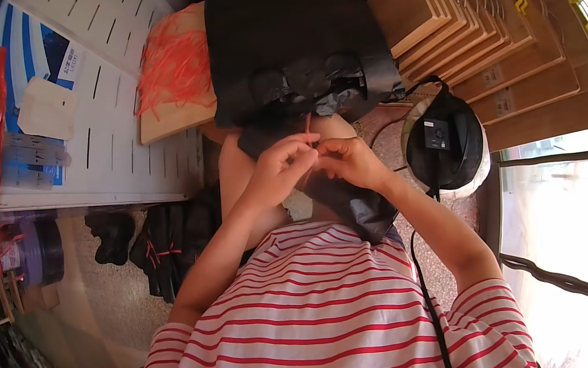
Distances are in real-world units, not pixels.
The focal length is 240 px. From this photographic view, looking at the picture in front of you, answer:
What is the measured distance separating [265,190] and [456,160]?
1.601 feet

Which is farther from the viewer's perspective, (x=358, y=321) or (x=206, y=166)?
(x=206, y=166)

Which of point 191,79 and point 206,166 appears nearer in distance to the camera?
point 191,79

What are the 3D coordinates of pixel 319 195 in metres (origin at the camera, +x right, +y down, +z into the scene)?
(0.043, 0.021, 0.422)

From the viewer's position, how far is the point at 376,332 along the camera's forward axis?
0.17 meters

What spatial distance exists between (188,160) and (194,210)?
0.20 m

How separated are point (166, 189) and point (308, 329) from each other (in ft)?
2.10

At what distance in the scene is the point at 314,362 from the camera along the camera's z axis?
0.16 meters

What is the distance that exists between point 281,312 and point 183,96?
1.670 ft

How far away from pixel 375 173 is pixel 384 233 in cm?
12.2

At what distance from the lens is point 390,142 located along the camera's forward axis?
90.7 cm

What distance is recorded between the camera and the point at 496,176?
2.494ft

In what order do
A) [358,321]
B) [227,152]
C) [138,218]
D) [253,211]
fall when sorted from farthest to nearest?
[138,218]
[227,152]
[253,211]
[358,321]

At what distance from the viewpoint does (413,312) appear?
0.617 feet

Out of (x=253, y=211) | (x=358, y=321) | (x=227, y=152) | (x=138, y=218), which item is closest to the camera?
(x=358, y=321)

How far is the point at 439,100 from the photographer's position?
0.54 meters

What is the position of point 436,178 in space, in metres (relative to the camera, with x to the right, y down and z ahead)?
(0.362, -0.018, 0.546)

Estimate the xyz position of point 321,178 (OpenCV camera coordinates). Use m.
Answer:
(0.048, -0.010, 0.420)

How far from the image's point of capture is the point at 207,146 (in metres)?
1.01

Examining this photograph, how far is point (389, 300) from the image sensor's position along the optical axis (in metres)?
0.21

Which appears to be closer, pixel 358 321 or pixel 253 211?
pixel 358 321

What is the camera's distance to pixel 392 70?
0.41m

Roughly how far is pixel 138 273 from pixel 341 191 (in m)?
1.14
